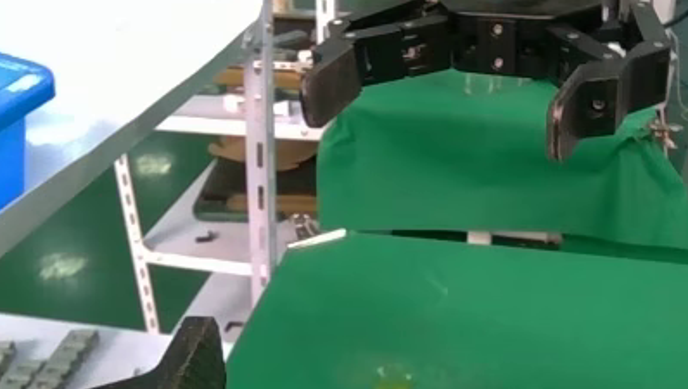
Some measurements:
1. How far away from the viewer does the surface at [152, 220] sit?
I'd say 269.0cm.
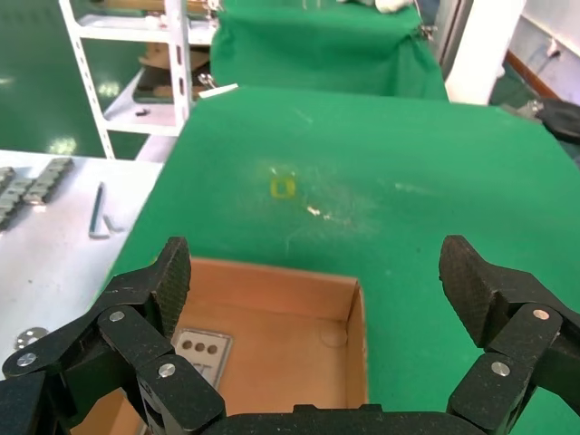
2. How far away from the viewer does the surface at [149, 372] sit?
I'd say 8.5cm.
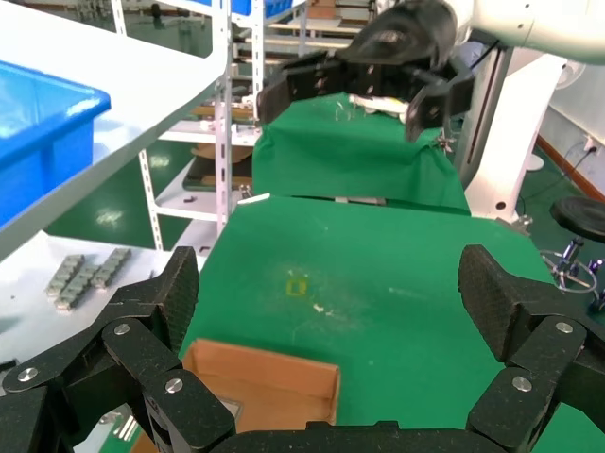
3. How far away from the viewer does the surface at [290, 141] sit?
I'd say 139.0cm.
